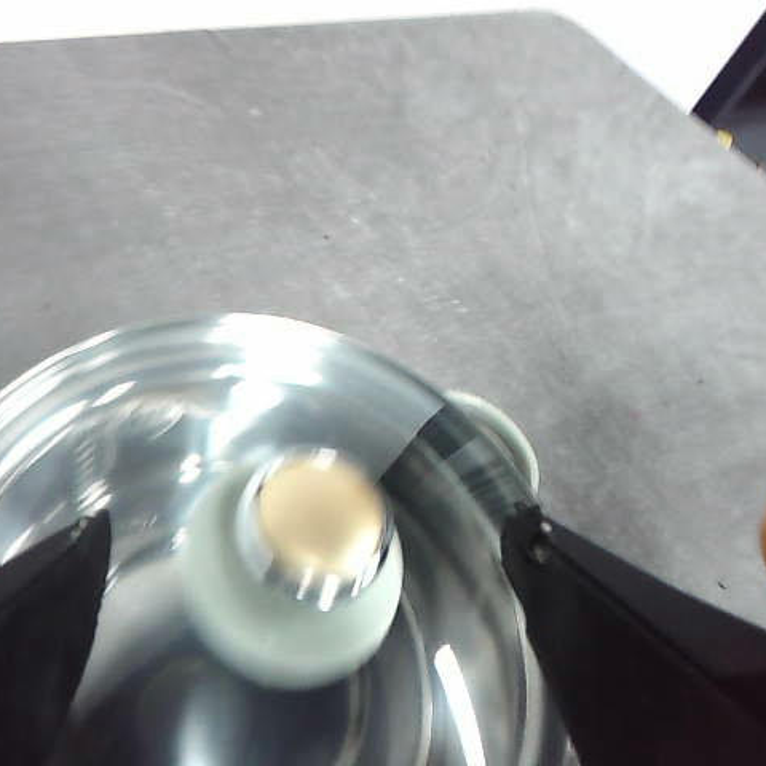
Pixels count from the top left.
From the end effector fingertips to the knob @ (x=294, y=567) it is 0.071 m.
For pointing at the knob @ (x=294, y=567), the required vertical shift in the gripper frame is down.
